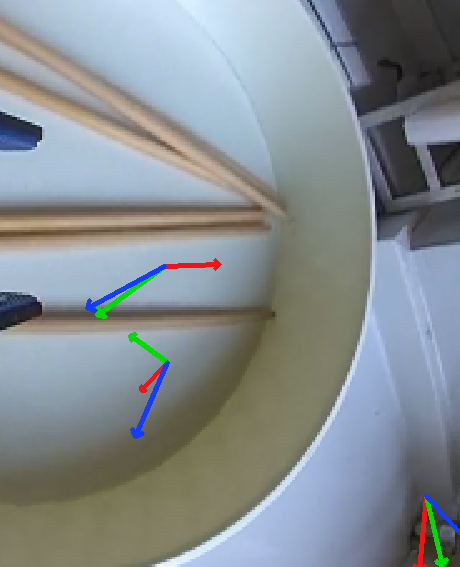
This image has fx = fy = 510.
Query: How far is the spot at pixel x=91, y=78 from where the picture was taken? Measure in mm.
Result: Approximately 207 millimetres
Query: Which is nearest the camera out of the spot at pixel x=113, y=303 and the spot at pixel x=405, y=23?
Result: The spot at pixel x=113, y=303
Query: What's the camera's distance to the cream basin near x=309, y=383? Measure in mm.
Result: Approximately 238 millimetres
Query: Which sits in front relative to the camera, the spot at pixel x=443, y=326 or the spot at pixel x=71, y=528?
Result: The spot at pixel x=71, y=528
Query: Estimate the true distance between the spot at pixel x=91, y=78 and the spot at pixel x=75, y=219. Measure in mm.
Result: Approximately 65 millimetres
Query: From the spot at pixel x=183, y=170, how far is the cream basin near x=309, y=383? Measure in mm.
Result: Approximately 119 millimetres
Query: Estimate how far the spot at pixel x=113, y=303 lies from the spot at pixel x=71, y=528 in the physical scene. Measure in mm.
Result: Approximately 96 millimetres
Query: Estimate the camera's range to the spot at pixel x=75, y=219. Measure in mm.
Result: Approximately 199 millimetres
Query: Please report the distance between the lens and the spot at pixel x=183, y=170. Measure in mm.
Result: Approximately 243 millimetres
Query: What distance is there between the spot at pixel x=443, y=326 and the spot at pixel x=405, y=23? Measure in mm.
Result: Approximately 344 millimetres
